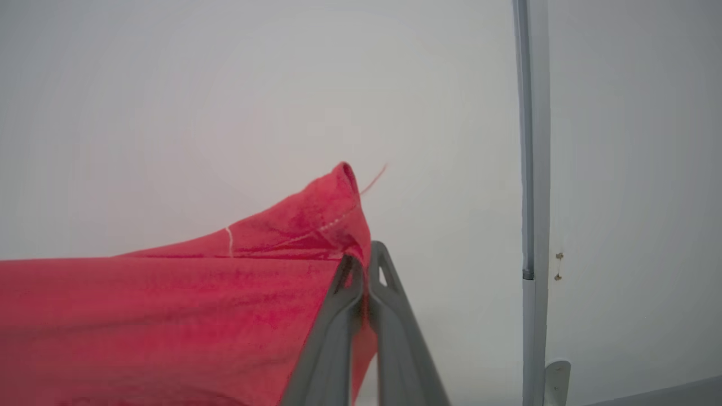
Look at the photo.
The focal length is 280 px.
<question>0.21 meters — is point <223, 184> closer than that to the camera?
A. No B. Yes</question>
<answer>A. No</answer>
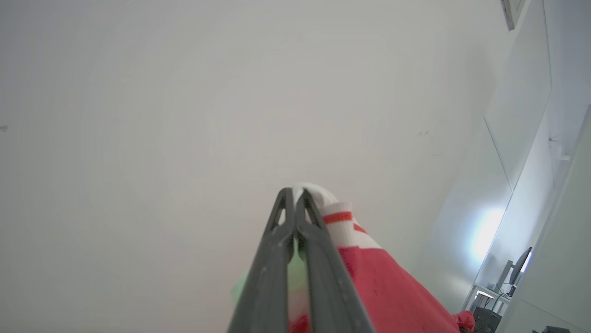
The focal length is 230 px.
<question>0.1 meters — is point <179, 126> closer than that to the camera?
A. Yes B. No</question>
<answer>B. No</answer>
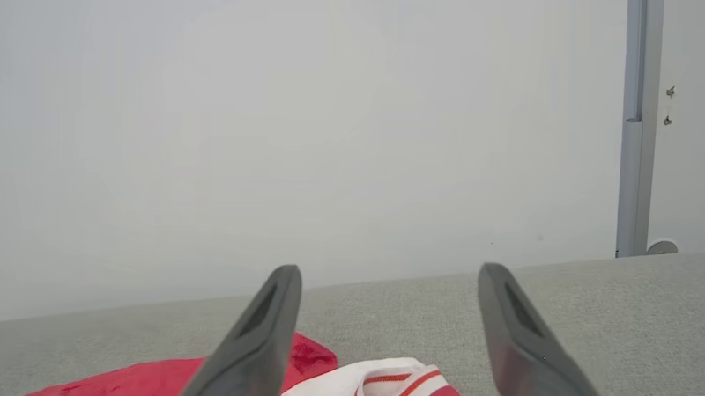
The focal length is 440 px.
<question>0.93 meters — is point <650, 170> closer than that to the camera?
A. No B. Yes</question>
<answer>B. Yes</answer>
